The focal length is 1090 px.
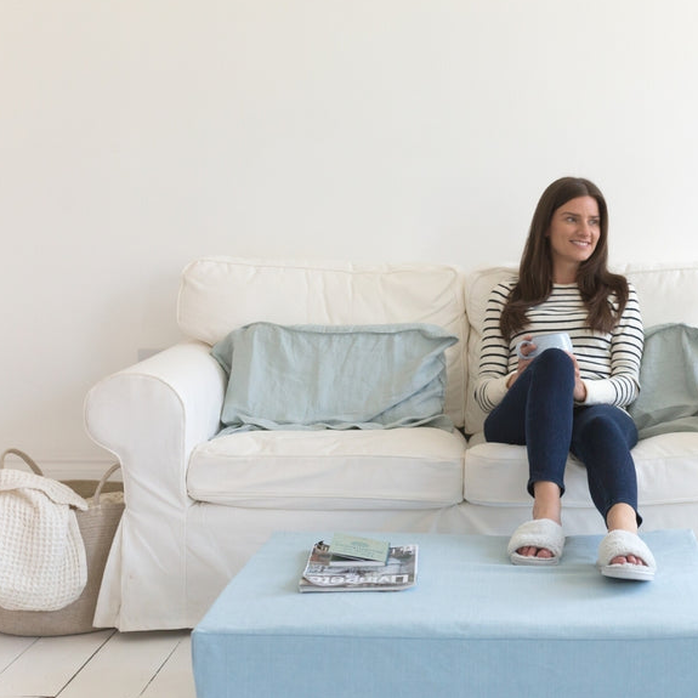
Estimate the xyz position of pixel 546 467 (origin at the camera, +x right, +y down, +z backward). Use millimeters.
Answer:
(424, 255, -2324)

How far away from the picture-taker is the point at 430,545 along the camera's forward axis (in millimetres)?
2186

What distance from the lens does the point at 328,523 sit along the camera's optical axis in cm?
255

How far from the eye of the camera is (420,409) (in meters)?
2.91

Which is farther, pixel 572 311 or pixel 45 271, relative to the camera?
pixel 45 271

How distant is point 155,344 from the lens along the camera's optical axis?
3490 millimetres

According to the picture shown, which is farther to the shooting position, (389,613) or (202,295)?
(202,295)

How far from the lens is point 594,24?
322 centimetres

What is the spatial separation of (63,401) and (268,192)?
951mm

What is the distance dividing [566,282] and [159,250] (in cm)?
130

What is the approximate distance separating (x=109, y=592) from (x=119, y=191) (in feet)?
4.55

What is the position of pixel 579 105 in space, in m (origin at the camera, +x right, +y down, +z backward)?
(0.69, -0.73, -3.26)

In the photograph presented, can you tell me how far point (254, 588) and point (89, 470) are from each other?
1715 millimetres

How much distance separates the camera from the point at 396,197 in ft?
11.0

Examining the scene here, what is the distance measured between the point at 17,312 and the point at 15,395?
269 millimetres

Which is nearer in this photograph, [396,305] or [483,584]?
[483,584]

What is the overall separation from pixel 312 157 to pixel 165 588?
1437 millimetres

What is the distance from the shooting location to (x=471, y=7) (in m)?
3.25

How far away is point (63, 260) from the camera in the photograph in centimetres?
347

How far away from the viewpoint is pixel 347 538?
2.10m

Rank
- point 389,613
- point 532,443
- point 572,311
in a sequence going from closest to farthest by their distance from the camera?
point 389,613
point 532,443
point 572,311

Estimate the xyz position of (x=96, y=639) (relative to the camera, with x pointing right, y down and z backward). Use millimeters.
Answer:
(-600, 689, -2582)

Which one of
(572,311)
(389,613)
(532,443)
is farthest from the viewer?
(572,311)
